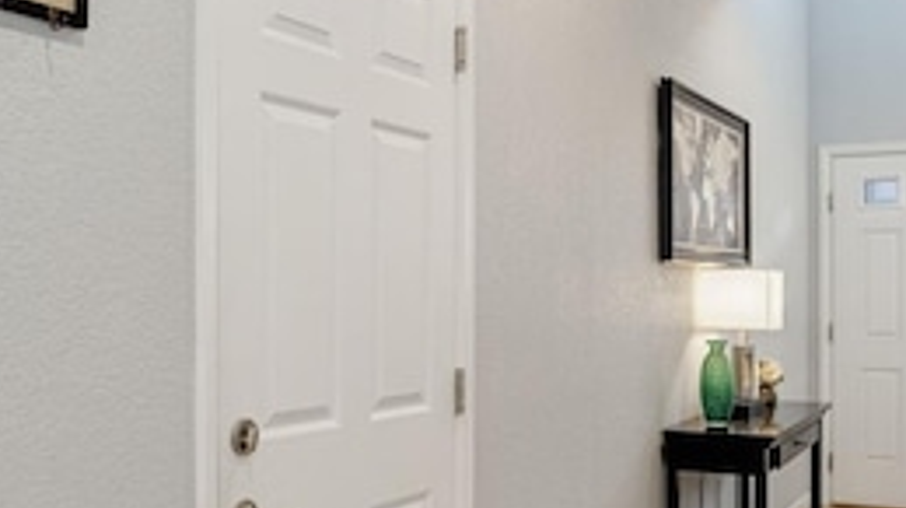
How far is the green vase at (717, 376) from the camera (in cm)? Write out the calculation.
Edge pixels: (717, 338), (717, 424)
Actual span ≈ 31.1 cm
Span in the image = 424 - 338 = 86 px
Focal length ≈ 1130 px
Distance = focal length · actual span / span in the image = 1130 · 31.1 / 86 = 408.6 cm
